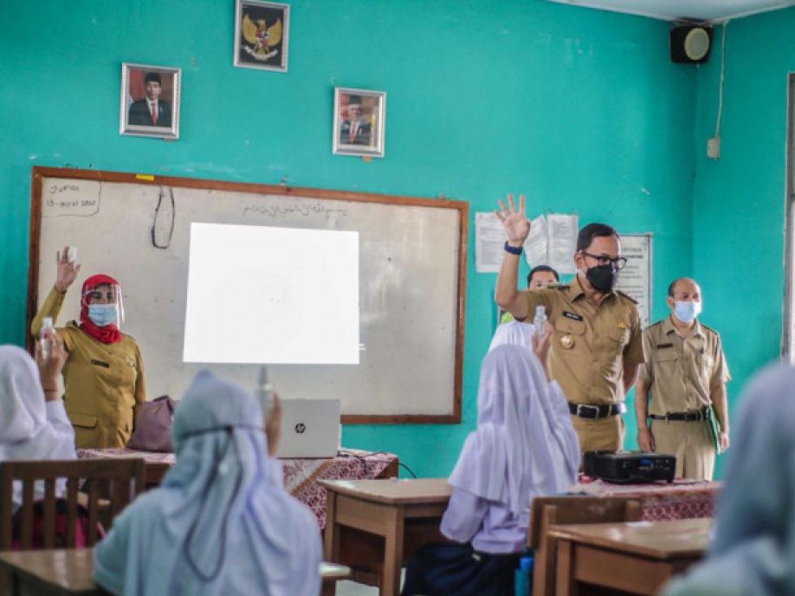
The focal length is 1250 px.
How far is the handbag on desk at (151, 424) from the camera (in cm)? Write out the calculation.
Opposite edges: (159, 396), (159, 453)
Real size ~ 25.0 cm
Size in pixels = 453 - 396 = 57 px
Depth = focal length * real size / size in pixels = 1250 * 25.0 / 57 = 548.2 cm
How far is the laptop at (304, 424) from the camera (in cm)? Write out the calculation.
Opposite edges: (281, 428), (341, 428)
Real size ~ 26.5 cm
Size in pixels = 341 - 281 = 60 px
Depth = focal length * real size / size in pixels = 1250 * 26.5 / 60 = 552.1 cm
